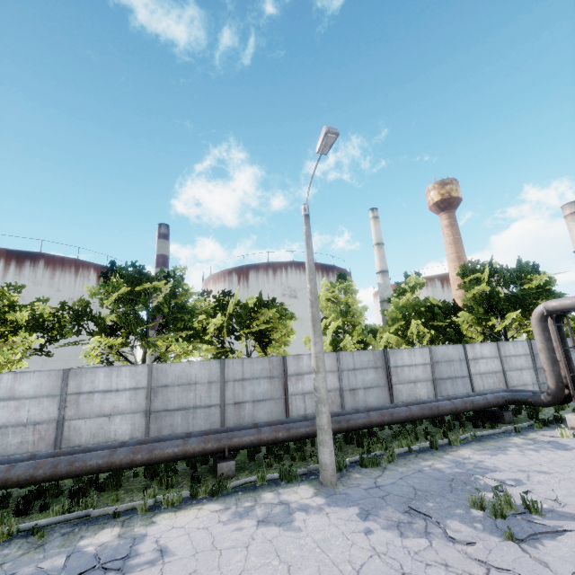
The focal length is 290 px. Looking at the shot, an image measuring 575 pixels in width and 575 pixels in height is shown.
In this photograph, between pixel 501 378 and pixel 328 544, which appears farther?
pixel 501 378

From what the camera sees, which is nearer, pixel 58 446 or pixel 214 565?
pixel 214 565

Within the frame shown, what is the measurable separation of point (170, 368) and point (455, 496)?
10.4m

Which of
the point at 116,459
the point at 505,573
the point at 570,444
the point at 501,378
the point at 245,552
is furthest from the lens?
the point at 501,378

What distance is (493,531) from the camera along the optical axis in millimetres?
5789

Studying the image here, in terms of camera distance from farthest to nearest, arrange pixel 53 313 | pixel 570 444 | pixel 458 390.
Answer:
pixel 458 390 → pixel 53 313 → pixel 570 444

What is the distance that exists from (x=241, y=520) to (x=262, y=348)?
33.8ft

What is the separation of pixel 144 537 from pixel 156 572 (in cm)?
138

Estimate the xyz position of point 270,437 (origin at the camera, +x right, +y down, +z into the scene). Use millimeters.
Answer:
(-570, 5126, 9852)

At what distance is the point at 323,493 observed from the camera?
7809 millimetres

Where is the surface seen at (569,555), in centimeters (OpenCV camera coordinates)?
(489, 466, 500)

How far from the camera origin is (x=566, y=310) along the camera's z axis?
1221 cm

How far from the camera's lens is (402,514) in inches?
260

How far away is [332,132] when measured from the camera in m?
8.57

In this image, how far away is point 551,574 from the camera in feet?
15.2

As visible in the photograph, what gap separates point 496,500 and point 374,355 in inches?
340

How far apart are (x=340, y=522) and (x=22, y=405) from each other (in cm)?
1141

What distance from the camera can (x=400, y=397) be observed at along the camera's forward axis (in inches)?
599

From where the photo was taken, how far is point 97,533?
6.62m

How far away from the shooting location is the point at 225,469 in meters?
9.19

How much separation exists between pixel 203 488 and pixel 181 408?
424 cm

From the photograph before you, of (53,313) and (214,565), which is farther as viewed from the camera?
(53,313)

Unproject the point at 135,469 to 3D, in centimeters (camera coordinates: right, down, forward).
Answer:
(-559, 668, 1056)
